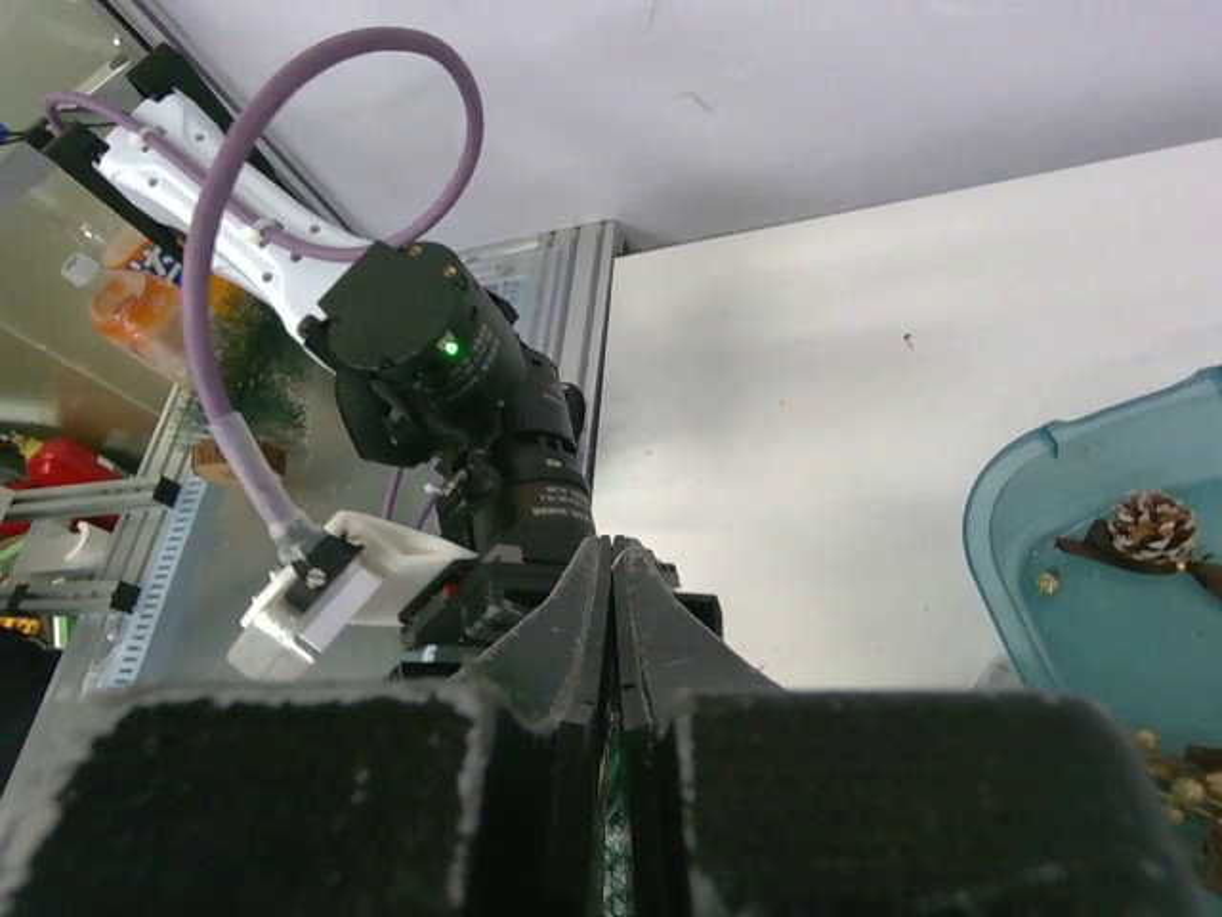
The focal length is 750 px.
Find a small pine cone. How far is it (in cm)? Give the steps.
Position in the image: (1152, 526)
Edge pixels: (1152, 491), (1152, 562)
Size in pixels = 562 - 491 = 71 px
Actual size ~ 4.3 cm
Distance = focal length * actual size / size in pixels = 750 * 4.3 / 71 = 45.4 cm
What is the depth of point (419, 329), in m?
0.260
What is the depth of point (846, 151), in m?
0.684
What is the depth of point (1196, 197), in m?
0.572
